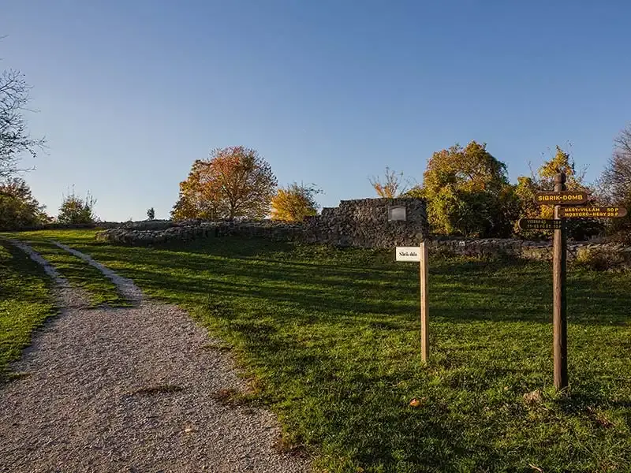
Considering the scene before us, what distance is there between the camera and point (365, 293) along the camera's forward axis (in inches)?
415

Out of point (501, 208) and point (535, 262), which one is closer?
point (535, 262)

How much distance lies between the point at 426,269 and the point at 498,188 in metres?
15.4

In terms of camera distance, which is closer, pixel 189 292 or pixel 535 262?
pixel 189 292

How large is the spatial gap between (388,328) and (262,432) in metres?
3.82

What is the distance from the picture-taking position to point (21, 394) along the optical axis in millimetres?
5246

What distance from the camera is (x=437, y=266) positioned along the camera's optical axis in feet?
44.7

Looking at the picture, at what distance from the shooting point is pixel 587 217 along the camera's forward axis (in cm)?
454

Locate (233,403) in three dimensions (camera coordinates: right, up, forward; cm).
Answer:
(-83, -168, 481)

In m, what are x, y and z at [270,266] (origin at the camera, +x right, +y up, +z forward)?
(-1.36, -0.88, 14.24)

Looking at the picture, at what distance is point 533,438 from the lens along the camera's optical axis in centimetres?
379

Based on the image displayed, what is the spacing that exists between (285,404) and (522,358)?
300 centimetres

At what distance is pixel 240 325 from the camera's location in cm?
794

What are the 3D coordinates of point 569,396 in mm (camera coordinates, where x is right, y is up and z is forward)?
(2411, -1521, 4516)

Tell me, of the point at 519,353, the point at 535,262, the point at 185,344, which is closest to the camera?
the point at 519,353

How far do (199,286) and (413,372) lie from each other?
7274 mm

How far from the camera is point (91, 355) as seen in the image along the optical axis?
6648 mm

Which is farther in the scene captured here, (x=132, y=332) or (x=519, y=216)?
(x=519, y=216)

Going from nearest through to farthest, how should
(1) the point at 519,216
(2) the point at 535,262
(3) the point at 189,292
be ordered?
(3) the point at 189,292 < (2) the point at 535,262 < (1) the point at 519,216

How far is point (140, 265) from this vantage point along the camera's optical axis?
14492 millimetres

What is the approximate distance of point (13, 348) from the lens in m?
6.83

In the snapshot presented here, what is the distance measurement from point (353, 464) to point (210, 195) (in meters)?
30.5

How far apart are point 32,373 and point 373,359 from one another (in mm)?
4238
